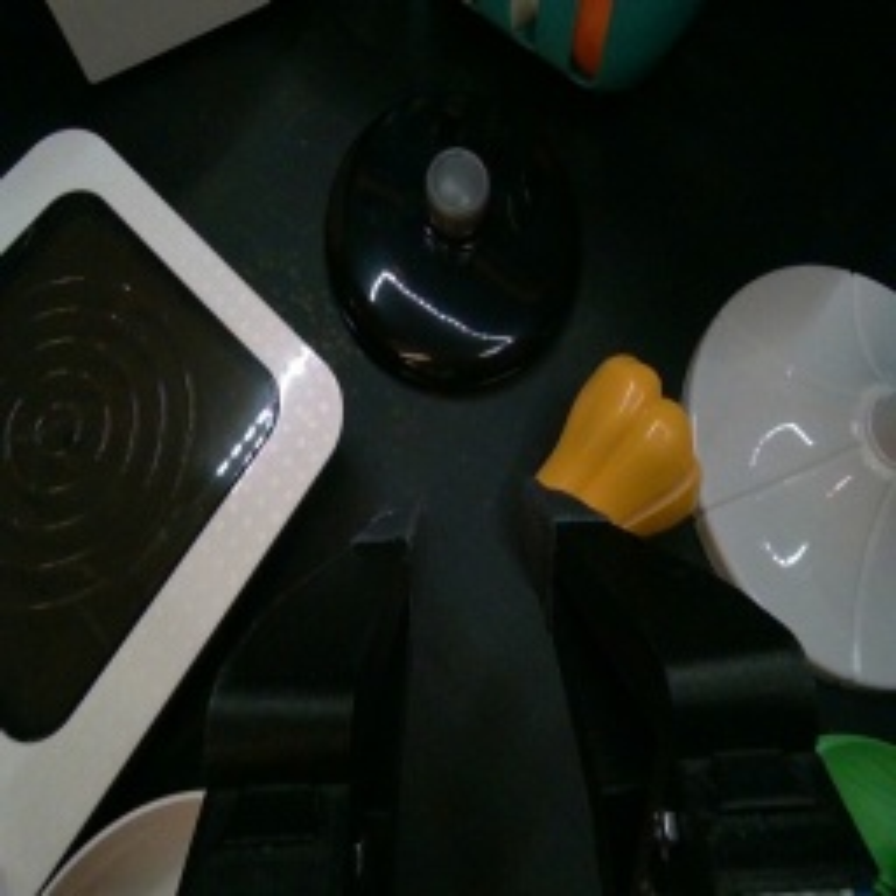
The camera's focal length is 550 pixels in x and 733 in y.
I'd like to know the width of the black lid. [m] Roughly is fine.
0.11

Give the 3D distance separating the black lid at (456, 246) and the scale at (124, 386). [m] Roughly is fine.
0.13

From this vantage point, how far off is the scale (m)? Roughly is fine.
0.19

